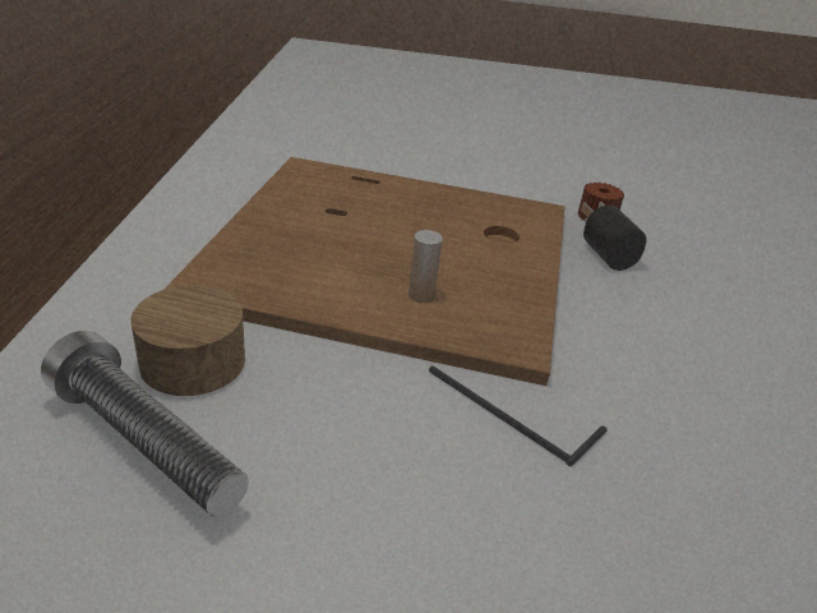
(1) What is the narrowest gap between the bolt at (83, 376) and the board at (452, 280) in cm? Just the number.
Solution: 5.8
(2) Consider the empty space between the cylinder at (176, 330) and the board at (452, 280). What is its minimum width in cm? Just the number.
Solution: 1.3
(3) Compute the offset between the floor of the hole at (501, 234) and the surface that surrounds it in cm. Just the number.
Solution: 0.7
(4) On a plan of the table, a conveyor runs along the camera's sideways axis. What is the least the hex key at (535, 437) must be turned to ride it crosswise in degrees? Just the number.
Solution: 51
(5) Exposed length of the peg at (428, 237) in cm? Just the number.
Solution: 3.8
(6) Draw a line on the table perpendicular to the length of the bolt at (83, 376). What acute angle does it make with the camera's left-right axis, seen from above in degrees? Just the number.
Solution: 54
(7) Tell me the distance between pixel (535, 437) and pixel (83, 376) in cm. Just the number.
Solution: 20.1
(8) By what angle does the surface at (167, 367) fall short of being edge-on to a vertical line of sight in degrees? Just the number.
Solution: 0
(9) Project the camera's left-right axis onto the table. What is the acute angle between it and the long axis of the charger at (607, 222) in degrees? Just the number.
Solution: 74
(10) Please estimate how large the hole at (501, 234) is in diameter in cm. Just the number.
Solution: 2.4
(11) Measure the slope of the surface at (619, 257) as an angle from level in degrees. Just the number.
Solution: 90
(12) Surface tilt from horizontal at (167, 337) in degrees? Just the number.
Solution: 0
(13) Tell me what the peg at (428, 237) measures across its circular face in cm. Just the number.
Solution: 1.5
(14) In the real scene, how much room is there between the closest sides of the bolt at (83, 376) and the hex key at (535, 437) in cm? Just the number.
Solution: 11.6
